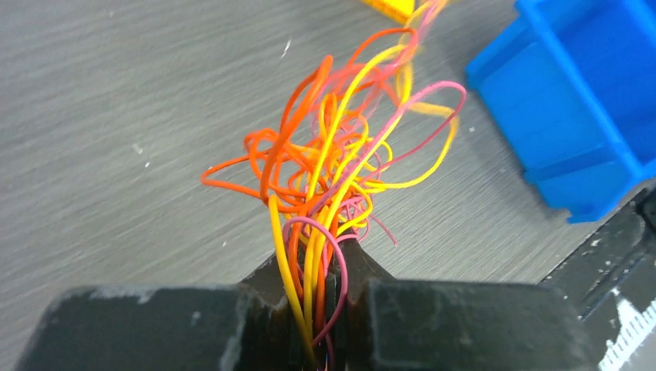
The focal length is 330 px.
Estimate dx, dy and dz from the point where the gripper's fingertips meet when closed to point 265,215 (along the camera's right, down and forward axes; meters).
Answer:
(-0.056, 0.010, 0.172)

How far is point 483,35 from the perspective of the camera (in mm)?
450

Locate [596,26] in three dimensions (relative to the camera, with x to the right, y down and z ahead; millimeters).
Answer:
(319, -190, 394)

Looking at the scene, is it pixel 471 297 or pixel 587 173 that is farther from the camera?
pixel 587 173

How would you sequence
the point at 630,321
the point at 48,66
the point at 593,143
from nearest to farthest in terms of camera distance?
the point at 48,66 < the point at 593,143 < the point at 630,321

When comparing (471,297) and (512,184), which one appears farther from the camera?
(512,184)

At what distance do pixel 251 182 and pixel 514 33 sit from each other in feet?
1.018

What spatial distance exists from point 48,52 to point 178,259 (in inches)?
8.89

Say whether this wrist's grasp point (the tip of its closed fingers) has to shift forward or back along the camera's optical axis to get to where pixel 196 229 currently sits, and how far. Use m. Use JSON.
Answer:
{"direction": "forward", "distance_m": 0.153}

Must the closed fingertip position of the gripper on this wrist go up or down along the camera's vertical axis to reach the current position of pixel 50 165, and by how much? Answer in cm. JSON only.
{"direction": "up", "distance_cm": 3.6}

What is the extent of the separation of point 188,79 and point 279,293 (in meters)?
0.317

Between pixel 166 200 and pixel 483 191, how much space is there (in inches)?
13.37

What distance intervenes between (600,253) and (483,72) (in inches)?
10.60

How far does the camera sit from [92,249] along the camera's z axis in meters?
0.277

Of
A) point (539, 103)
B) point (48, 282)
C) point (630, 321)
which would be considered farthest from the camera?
point (630, 321)

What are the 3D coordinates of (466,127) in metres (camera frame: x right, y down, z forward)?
(0.169, -0.071, 0.406)

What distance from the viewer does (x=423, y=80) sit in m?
0.406

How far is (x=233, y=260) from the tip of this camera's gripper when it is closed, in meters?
0.182

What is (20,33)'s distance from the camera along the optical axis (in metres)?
0.303

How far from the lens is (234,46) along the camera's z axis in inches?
13.89

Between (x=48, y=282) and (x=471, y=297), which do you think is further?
(x=48, y=282)

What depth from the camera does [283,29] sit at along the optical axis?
0.373 metres

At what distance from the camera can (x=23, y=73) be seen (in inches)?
11.63

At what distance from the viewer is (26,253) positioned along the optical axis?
26.5cm

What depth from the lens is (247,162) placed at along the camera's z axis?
1.081 feet

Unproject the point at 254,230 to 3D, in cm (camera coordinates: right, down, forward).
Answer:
(-6.9, 4.2, 31.5)

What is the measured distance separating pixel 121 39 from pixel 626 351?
646 mm
